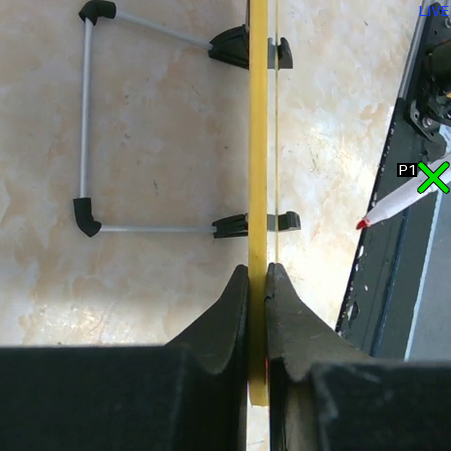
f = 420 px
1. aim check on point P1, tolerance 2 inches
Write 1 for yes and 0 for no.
0
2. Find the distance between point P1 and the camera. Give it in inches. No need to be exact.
7 inches
